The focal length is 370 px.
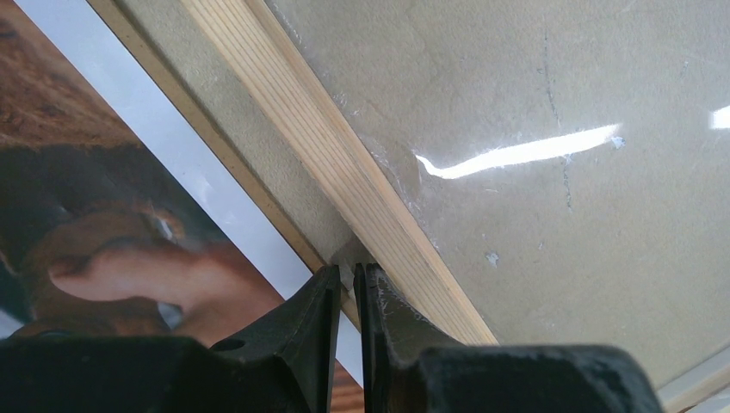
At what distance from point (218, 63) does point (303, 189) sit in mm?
52

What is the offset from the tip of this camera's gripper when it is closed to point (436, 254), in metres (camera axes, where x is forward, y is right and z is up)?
(0.009, 0.036, 0.006)

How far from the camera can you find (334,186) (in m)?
0.12

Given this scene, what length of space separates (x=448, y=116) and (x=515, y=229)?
5.9 cm

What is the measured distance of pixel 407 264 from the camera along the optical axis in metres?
0.14

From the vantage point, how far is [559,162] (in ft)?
0.50

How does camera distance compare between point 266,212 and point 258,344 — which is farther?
point 266,212

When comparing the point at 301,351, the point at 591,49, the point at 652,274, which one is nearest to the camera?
the point at 301,351

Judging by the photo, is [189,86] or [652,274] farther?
[652,274]

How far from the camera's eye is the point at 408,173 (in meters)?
0.14

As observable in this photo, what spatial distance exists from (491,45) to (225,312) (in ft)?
0.48

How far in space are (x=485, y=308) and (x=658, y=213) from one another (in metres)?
0.09

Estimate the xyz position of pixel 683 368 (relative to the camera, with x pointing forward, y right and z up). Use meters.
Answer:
(0.205, 0.175, -0.089)

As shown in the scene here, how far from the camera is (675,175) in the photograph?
0.538 feet

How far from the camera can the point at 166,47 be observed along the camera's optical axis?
11.9 centimetres

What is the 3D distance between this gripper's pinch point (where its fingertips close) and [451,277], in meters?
0.04

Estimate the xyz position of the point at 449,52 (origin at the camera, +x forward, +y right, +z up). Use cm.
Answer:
(13.3, 2.9, 5.7)

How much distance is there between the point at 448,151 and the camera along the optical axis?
0.14 metres

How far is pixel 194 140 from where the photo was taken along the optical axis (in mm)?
127

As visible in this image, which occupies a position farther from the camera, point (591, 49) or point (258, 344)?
point (591, 49)

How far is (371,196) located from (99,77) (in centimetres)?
9.5

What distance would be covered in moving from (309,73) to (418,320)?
0.288 feet

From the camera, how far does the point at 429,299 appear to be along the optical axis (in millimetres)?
145

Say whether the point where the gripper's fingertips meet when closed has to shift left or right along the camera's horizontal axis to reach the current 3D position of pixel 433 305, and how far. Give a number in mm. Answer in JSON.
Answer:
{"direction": "right", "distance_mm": 32}

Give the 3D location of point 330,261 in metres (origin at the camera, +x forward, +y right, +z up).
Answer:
(0.151, -0.017, -0.021)

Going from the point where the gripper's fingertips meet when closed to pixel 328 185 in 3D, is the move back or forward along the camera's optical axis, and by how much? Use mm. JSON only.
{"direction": "back", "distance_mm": 27}

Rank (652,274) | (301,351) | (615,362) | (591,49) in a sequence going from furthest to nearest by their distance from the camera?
(652,274), (591,49), (301,351), (615,362)
